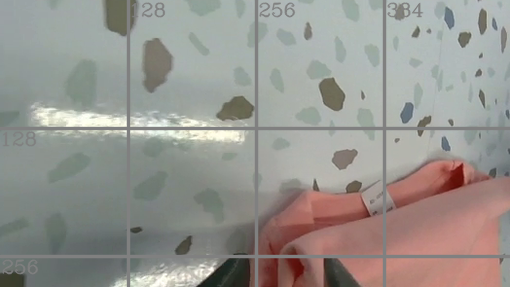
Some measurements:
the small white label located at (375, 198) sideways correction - Right 0.053 metres.
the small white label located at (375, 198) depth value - 0.246 metres.
